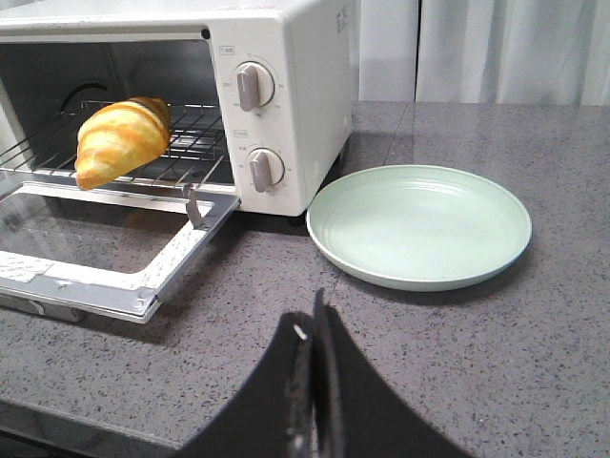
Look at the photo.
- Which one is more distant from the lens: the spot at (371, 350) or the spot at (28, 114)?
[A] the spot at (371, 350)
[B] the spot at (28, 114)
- [B]
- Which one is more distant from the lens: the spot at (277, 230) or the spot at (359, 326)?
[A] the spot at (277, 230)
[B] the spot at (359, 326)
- [A]
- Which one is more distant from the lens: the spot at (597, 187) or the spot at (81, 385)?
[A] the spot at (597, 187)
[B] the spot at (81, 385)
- [A]
